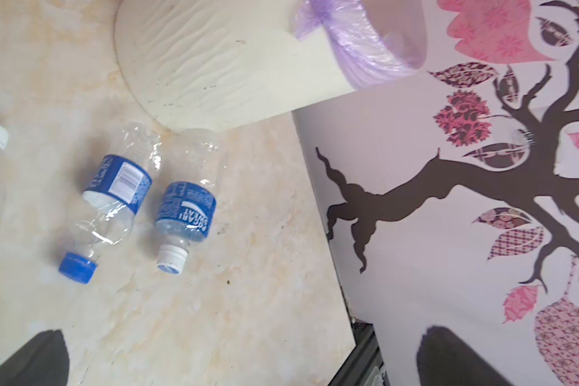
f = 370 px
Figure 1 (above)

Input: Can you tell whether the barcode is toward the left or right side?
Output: left
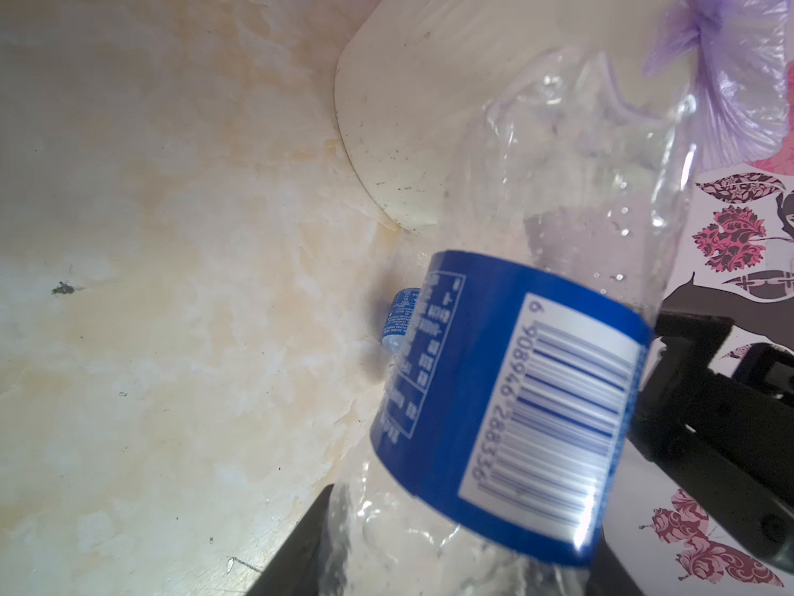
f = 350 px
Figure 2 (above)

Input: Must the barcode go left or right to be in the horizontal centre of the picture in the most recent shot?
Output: left
